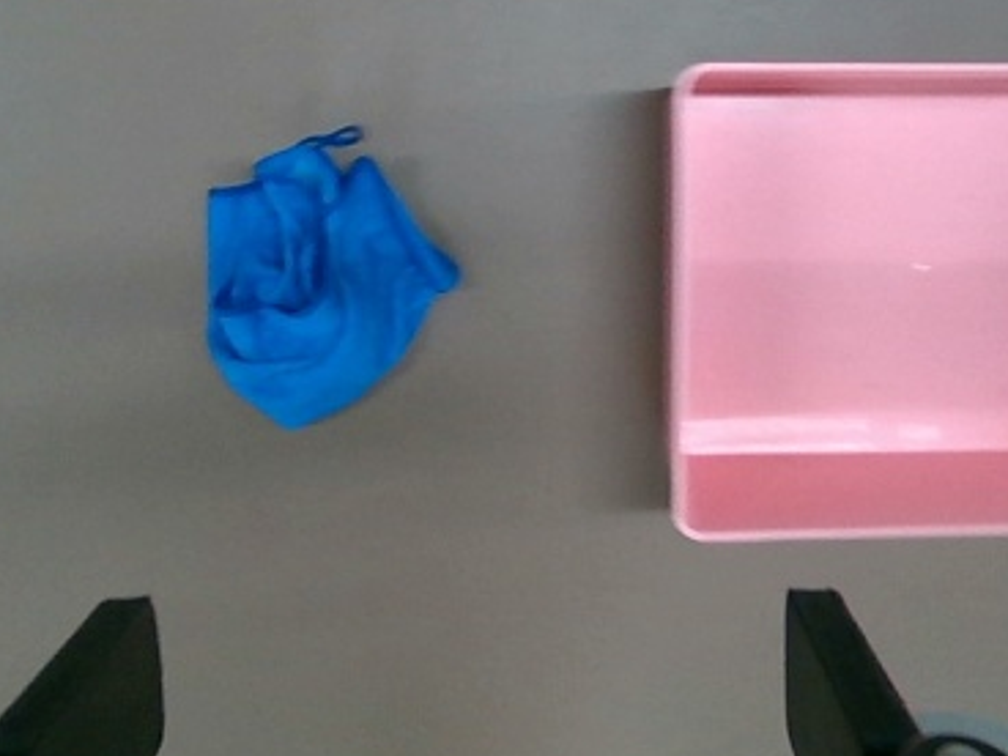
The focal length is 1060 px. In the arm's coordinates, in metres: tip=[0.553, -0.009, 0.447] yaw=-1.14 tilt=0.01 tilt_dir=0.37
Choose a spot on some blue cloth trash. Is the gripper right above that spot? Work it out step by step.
Blue cloth trash: at (327, 275)
Where the gripper would land: (517, 245)
Offset right in the picture ≈ -0.106 m
Offset up in the picture ≈ -0.012 m
Picture right, in the arm's axes = (cos(yaw), sin(yaw)) = (cos(-1.14), sin(-1.14)) = (0.418, -0.909)
Picture up, in the arm's axes = (-sin(yaw), cos(yaw)) = (0.909, 0.418)
Move = offset right × picture right + offset up × picture up = -0.106 × (0.418, -0.909) + (-0.012) × (0.909, 0.418) = (-0.055, 0.091) m
Target = tip + move = (0.553, -0.009) + (-0.055, 0.091) = (0.498, 0.082) m
Distance to move = √((-0.055)² + 0.091²) = 0.106 m
Lined up (within 0.02 m)? 0.106 ≥ 0.02, so no
